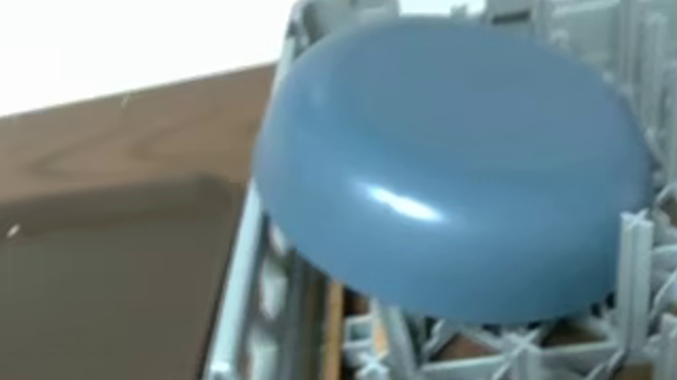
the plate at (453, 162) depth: 11.0 inches.
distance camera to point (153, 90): 25.4 inches.
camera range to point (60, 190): 21.7 inches.
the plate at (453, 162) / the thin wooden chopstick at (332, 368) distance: 4.6 inches.
